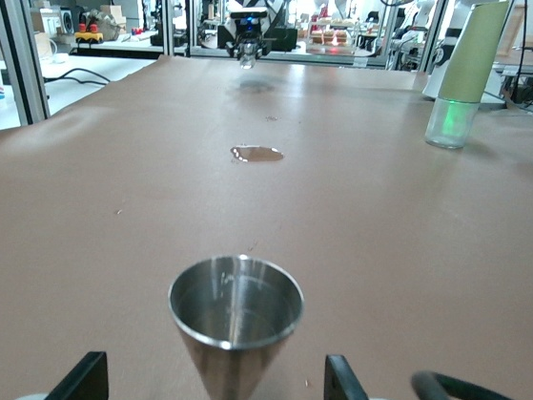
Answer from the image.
the silver jigger at (235, 305) depth (from camera) ... 6 inches
Cam-frame TCP up/down to face the silver jigger at (235, 305) ... up
